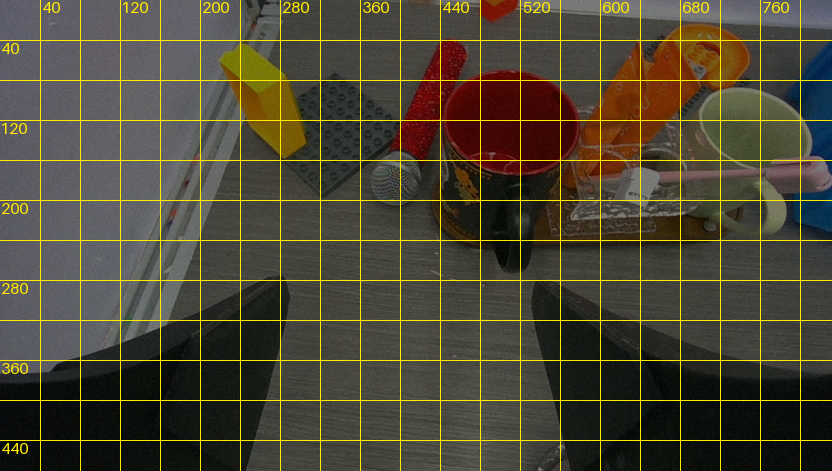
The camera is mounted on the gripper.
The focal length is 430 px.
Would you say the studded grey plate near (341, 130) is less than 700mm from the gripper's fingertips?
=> Yes.
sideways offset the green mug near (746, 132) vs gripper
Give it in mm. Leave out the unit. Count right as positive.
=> +306
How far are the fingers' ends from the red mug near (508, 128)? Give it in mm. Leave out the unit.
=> 284
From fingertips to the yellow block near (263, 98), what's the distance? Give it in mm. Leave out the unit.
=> 312
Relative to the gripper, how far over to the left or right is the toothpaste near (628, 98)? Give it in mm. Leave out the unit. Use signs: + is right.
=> +158
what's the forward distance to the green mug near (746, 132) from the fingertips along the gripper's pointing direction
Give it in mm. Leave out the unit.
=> 236
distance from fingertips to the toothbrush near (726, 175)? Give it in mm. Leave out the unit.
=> 276
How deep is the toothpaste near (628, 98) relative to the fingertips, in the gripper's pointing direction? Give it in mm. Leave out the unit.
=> 191
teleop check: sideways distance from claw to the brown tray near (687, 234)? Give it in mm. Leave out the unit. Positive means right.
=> +262
